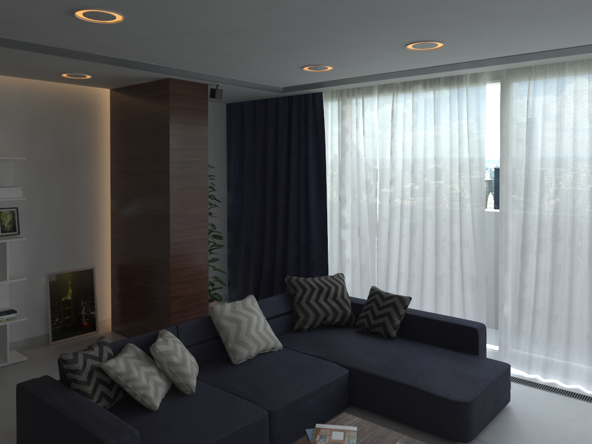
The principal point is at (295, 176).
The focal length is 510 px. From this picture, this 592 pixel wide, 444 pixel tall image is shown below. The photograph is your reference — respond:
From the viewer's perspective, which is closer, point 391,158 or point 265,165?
point 391,158

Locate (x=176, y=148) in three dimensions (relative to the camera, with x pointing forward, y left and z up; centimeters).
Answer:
(474, 111, 26)

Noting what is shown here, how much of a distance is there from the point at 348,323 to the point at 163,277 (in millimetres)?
1759

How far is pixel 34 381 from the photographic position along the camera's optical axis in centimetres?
292

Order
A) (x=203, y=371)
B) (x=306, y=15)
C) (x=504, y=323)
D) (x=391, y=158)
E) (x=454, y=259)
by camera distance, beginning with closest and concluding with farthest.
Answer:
(x=306, y=15) → (x=203, y=371) → (x=504, y=323) → (x=454, y=259) → (x=391, y=158)

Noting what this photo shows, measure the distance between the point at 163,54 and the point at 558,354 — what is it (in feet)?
12.7

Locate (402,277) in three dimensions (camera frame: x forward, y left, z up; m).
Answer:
(5.07, -1.06, -1.01)

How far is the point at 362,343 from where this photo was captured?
4.02 meters

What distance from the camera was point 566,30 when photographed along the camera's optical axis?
3.08 meters

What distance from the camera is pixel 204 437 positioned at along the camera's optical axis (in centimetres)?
268

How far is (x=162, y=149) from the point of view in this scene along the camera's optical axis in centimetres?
475

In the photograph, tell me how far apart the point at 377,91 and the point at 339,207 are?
1.28m

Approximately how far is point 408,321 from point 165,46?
114 inches

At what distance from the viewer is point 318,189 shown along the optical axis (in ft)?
18.6

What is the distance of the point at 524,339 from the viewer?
14.0ft

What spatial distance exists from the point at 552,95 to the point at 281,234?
3188 millimetres

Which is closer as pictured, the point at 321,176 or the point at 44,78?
the point at 44,78

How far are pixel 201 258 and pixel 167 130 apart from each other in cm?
128

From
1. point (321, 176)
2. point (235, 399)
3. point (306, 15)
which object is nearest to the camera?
point (306, 15)

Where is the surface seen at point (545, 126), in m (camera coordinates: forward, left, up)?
(4.13, -2.02, 0.40)

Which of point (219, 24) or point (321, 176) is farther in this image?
point (321, 176)

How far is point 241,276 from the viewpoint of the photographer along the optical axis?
6430mm

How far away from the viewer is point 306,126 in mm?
5787
